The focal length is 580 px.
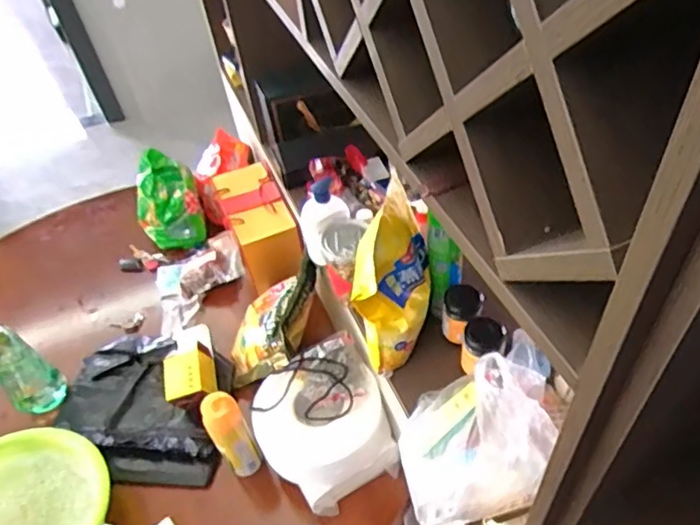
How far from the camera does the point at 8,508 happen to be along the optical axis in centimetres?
108.1

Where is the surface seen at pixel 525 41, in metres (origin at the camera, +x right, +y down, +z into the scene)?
(0.093, -0.117, 0.300)

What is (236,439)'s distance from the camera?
104.1 cm

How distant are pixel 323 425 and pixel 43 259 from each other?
41.17 inches

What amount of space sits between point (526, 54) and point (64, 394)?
1275 mm

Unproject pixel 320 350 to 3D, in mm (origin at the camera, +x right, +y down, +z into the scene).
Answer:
(-51, 161, 1047)

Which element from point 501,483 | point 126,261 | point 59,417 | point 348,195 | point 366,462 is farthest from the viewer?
point 126,261

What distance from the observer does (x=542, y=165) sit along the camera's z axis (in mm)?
393

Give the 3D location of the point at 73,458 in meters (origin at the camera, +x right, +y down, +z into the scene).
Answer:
(-0.516, 0.371, 1.132)

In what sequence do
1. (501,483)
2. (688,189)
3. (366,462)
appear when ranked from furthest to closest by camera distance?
(366,462)
(501,483)
(688,189)

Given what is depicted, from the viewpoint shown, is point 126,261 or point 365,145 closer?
point 365,145

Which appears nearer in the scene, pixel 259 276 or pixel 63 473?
pixel 63 473

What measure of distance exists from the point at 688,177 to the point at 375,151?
114.1 cm

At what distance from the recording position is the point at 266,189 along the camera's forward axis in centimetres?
137.1

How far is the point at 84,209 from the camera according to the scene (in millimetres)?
1695

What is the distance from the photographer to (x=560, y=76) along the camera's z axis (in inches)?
11.28

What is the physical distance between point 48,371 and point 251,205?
0.542 meters

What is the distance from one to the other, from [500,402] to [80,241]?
1.330m

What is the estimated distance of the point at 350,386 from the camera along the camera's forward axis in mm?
1020

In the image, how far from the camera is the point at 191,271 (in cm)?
144.0

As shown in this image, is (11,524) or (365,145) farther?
(365,145)

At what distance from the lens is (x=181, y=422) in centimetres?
121.1

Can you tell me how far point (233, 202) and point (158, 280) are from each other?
31.3cm
